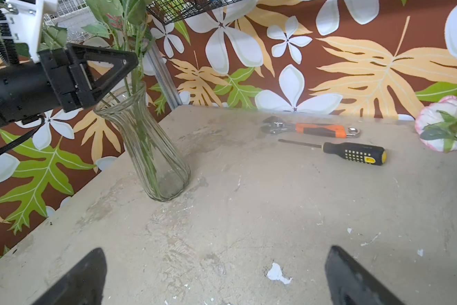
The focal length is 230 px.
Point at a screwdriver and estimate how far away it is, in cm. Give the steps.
Position in the image: (361, 153)
Edge pixels: (279, 139), (386, 157)
Size in pixels = √((386 − 279)² + (157 − 139)²) = 109 px
Physical size ≈ 19.0 cm
Depth = focal length × physical size / size in pixels = 230 × 19.0 / 109 = 40.1 cm
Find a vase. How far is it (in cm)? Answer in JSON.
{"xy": [161, 166], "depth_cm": 45.0}
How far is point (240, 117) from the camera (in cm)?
63.2
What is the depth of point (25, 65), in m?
0.26
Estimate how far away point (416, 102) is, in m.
0.42
